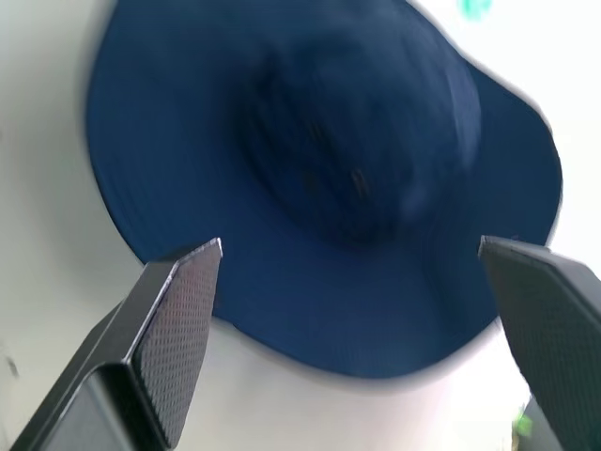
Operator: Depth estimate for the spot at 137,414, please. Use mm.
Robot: Somewhere near 60 mm.
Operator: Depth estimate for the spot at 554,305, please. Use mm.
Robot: Depth: 72 mm.
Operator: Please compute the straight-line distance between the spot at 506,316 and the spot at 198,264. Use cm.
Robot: Around 7.5 cm, point to point.
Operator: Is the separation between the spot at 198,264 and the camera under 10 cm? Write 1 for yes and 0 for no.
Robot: 1
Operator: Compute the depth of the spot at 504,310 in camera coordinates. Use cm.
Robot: Close to 9.1 cm.
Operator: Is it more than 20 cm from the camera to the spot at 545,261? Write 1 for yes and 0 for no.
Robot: 0
